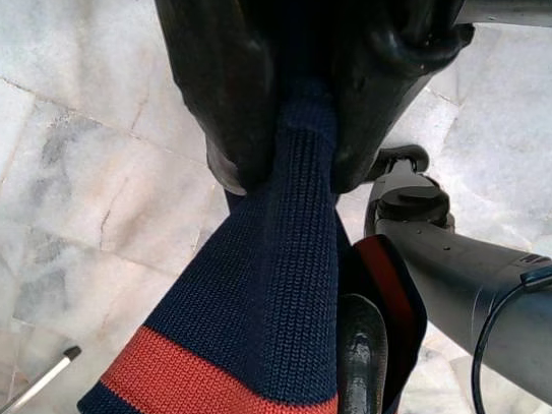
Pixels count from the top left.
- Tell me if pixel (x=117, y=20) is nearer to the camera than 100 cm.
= yes
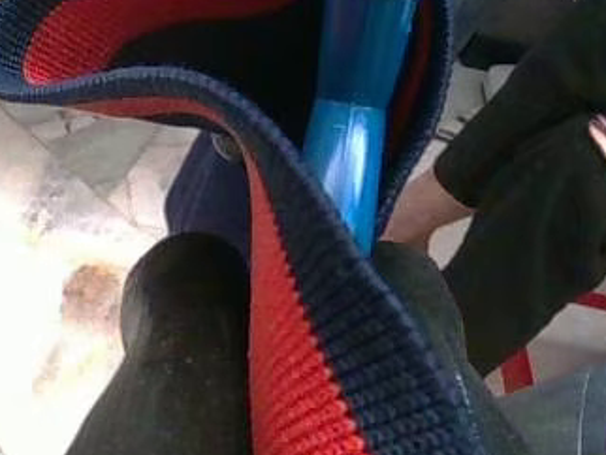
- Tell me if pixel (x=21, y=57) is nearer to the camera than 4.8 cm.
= no
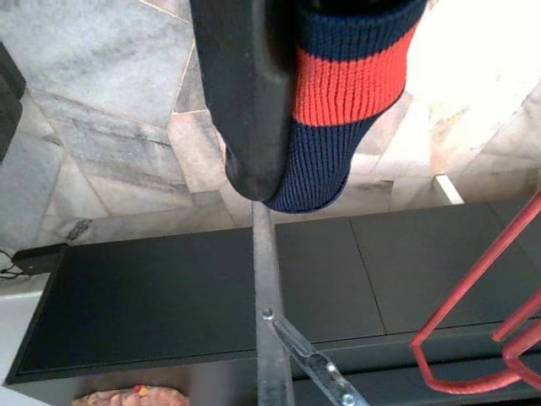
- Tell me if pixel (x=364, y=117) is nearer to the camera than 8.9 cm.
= yes
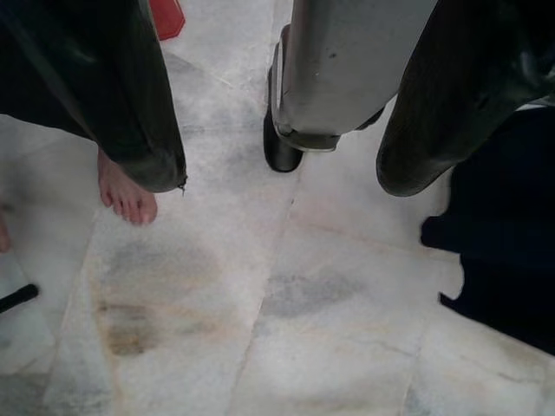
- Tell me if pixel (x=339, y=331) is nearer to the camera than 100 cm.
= yes
